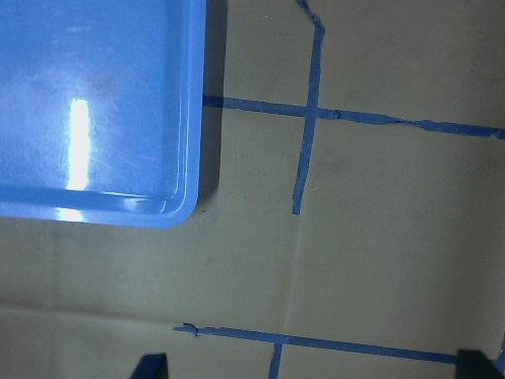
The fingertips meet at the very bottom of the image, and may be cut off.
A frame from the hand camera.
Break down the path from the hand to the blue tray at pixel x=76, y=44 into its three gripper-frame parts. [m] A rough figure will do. It's 0.20 meters to the left, 0.16 meters up and 0.30 meters forward.
